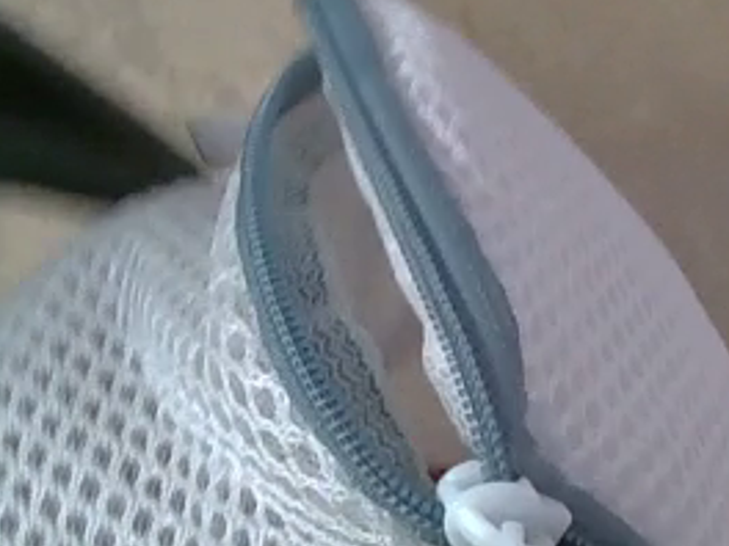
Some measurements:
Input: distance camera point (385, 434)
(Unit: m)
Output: It's roughly 0.112 m from the lens.
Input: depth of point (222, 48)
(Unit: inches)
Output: Estimated at 17.9 in.
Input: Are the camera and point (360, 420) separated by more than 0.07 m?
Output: yes
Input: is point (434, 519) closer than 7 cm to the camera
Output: no
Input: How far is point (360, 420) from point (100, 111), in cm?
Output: Around 11.4 cm.
